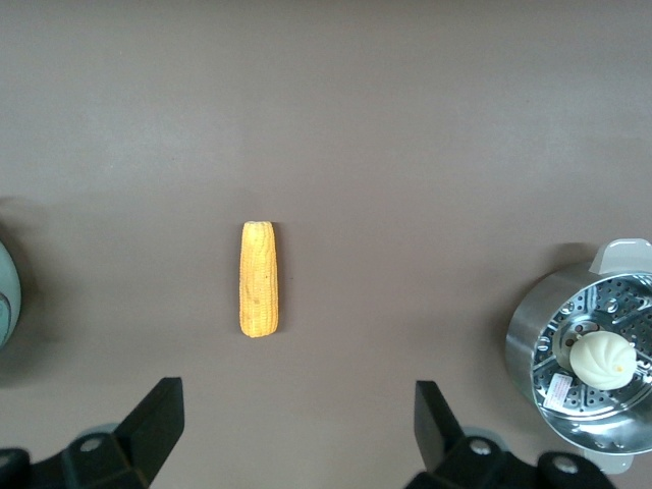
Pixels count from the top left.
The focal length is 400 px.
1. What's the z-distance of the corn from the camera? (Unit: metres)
0.508m, roughly.
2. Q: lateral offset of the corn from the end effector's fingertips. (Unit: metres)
Close to 0.075m left.
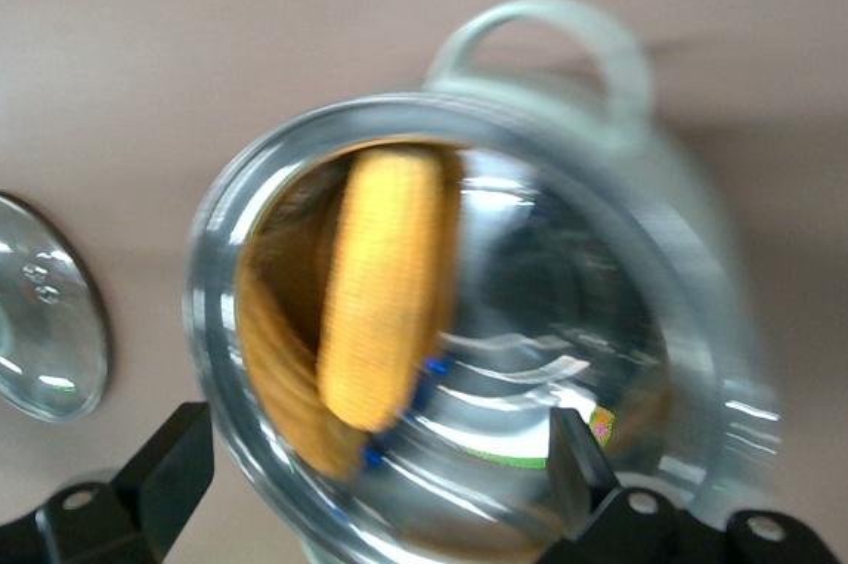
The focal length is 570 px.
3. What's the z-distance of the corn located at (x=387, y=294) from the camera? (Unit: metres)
0.248m, roughly.
